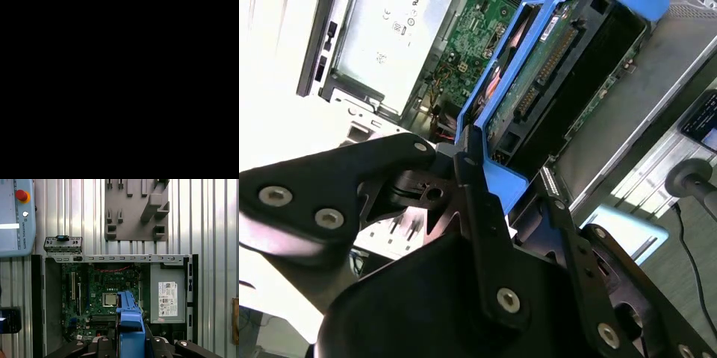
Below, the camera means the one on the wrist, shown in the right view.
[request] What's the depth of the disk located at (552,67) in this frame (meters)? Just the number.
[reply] 0.125
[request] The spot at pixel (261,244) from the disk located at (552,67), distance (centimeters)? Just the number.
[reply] 11.7
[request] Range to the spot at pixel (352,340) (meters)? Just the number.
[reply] 0.052
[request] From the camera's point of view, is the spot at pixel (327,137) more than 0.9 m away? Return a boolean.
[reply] false
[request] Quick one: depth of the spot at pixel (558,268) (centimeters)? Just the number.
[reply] 9.2
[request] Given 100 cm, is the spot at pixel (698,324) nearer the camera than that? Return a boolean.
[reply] false
